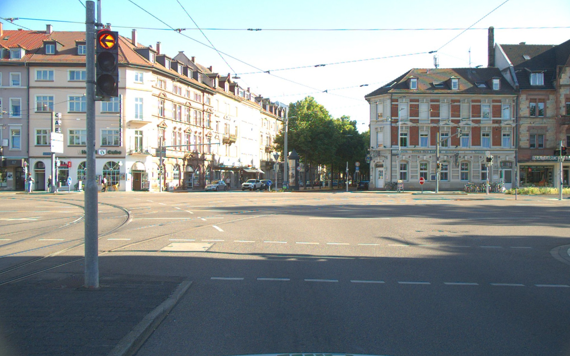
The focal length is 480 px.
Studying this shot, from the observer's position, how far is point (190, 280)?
6.94 metres

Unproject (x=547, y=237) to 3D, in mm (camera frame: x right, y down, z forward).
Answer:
(6805, 1458, 12399)

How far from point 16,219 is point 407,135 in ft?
159

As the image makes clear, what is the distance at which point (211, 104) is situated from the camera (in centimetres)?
7571

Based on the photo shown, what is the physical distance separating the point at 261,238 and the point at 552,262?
5.97 meters

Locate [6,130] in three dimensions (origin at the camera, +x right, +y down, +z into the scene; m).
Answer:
(-32.99, -5.33, 57.21)

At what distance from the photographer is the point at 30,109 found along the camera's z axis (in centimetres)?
5723

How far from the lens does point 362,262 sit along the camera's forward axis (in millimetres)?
8549

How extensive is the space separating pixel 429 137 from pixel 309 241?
50.1 m

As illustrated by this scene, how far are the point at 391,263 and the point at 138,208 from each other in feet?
50.8

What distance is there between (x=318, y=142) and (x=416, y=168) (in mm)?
15900

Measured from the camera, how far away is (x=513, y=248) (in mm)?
10434

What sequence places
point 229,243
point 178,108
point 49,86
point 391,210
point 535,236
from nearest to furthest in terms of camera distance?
point 229,243
point 535,236
point 391,210
point 49,86
point 178,108

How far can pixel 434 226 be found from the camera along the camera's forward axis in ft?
47.8

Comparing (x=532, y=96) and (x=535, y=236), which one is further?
(x=532, y=96)

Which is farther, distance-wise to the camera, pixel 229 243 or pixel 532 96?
pixel 532 96

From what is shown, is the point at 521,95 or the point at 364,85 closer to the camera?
the point at 364,85

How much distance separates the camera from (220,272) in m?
7.41

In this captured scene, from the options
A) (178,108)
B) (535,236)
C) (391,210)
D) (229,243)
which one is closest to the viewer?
(229,243)

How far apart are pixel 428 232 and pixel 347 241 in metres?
3.19

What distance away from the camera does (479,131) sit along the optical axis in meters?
57.9

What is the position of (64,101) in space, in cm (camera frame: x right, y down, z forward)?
(-2619, -870, 5726)

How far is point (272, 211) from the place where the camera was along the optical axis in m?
19.5
